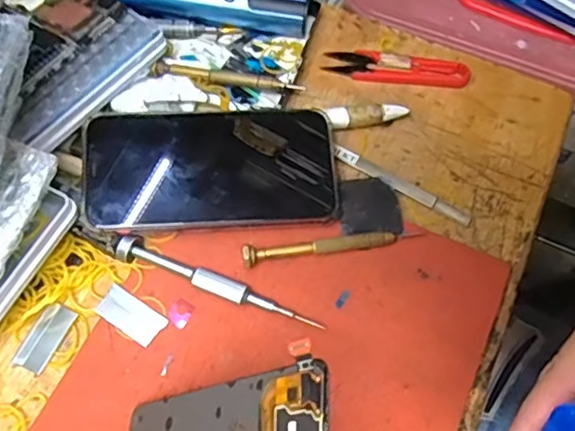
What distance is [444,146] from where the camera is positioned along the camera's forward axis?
406 millimetres

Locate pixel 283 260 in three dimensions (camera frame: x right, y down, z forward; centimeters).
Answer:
(-0.2, 2.7, 35.8)

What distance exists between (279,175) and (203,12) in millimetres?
141

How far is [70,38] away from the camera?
374 millimetres

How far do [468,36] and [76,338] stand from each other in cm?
36.7

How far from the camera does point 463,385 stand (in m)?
0.332

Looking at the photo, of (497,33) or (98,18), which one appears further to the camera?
(497,33)

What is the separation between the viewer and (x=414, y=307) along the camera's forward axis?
0.351 metres

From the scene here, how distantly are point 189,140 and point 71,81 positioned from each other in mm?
79

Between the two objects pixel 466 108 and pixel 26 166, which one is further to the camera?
pixel 466 108

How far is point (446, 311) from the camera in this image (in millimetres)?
350

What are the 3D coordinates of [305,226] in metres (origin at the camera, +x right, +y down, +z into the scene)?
(0.011, 0.006, 0.365)

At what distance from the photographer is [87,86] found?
1.207 feet

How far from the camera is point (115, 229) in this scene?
34.9 centimetres

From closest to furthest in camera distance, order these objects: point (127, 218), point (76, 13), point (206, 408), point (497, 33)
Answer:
1. point (206, 408)
2. point (127, 218)
3. point (76, 13)
4. point (497, 33)

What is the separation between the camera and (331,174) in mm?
374

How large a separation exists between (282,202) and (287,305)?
62mm

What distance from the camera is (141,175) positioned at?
35.9 cm

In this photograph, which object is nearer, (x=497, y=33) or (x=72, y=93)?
(x=72, y=93)

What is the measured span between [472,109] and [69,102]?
0.866 feet

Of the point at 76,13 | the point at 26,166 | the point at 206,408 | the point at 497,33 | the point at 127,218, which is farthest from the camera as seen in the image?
the point at 497,33

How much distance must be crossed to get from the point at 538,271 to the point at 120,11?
0.798 metres

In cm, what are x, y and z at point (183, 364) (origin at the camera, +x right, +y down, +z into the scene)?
(-5.7, 8.2, 33.5)
